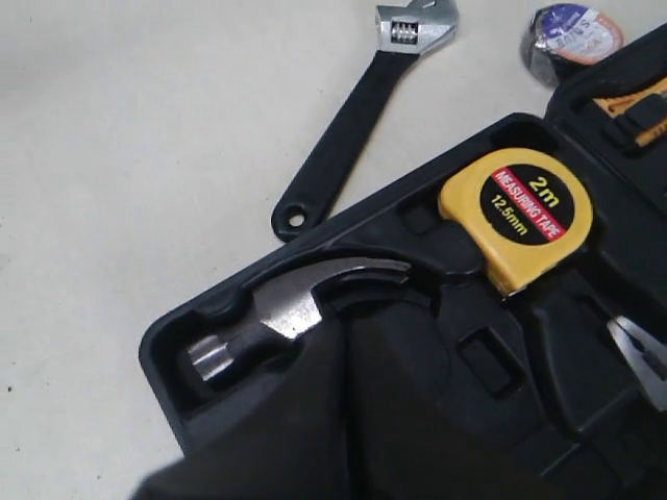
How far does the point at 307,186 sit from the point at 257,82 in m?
0.08

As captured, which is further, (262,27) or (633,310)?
(262,27)

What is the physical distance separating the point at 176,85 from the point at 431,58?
0.15 metres

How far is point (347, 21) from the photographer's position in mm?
317

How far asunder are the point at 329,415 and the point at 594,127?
234mm

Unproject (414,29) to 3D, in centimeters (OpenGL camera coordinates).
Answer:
(4.9, 11.9, -30.7)

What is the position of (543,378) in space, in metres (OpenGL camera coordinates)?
(0.083, -0.059, -0.203)

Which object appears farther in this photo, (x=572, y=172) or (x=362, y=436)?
(x=572, y=172)

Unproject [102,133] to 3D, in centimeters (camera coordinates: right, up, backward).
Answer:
(-12.6, 5.2, -28.4)

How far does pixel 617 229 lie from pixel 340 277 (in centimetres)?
12.3

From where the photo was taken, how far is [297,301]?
21.4cm

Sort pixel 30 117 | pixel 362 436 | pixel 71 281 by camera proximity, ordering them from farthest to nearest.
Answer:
1. pixel 30 117
2. pixel 71 281
3. pixel 362 436

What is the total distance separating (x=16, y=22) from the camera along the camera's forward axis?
32.1cm

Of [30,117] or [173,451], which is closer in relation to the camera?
[173,451]

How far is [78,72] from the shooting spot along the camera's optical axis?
0.30m

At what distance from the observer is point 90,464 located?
0.21 m

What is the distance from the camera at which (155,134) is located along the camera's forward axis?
28.3 cm

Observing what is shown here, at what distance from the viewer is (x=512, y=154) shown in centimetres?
23.9

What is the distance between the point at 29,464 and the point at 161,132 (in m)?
0.17

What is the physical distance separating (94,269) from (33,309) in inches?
1.24

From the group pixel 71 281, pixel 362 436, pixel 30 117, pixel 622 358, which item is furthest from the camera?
pixel 30 117

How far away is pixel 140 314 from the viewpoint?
0.24m

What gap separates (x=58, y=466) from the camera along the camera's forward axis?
0.701 ft
